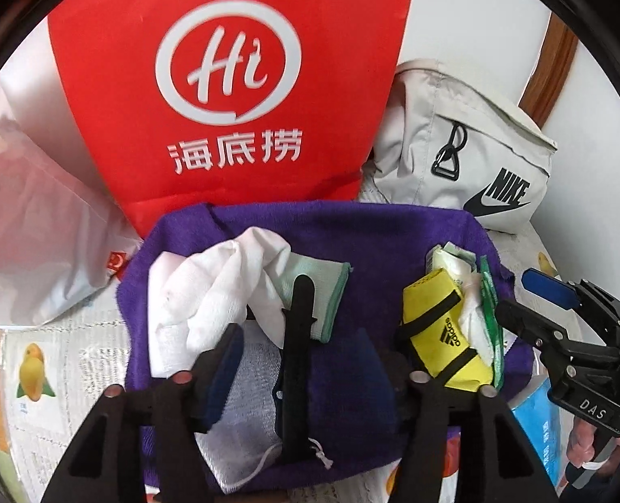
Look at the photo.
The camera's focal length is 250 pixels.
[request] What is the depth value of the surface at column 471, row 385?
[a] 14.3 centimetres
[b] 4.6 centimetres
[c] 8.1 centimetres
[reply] a
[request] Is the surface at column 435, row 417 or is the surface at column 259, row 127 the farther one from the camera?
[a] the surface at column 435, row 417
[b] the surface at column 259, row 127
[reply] b
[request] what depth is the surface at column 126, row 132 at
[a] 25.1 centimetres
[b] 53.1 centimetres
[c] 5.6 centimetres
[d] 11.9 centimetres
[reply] d
